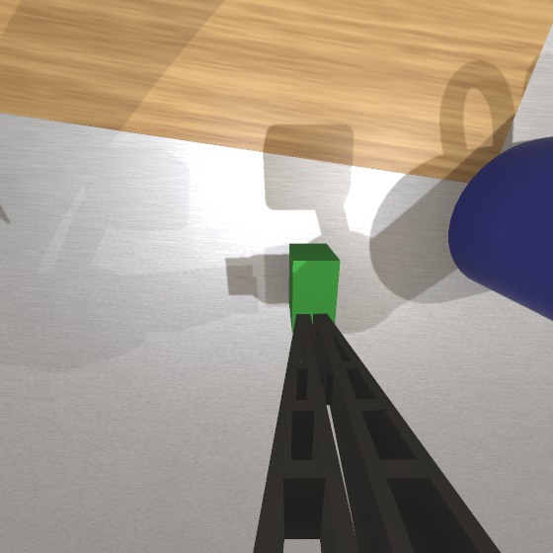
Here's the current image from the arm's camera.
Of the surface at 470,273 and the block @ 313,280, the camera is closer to the block @ 313,280.
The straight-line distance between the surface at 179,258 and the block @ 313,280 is 3.2 in.
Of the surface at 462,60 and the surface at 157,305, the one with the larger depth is the surface at 157,305.
